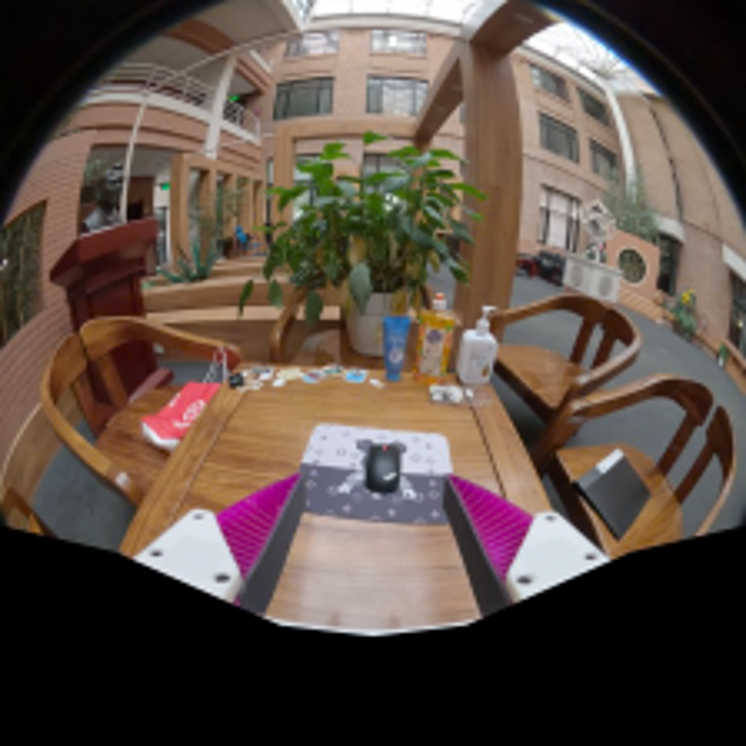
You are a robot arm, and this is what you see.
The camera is 37 centimetres above the work surface.
